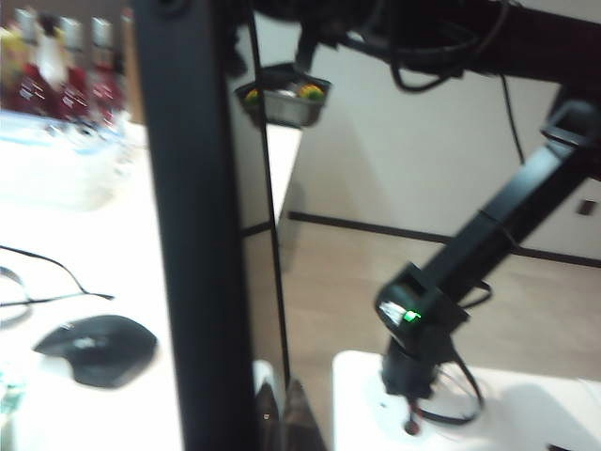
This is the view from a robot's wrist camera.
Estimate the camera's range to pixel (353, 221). 2.42 m
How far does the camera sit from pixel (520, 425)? 0.48 m
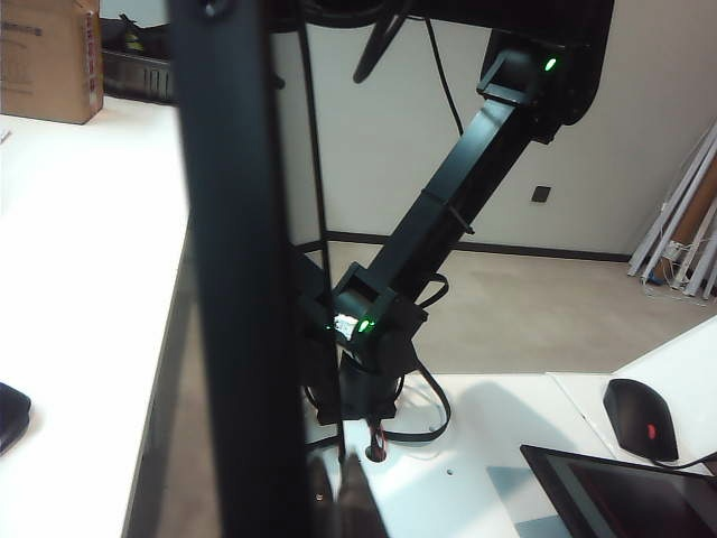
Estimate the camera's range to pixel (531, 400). 0.57 m
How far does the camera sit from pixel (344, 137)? 2.20 m
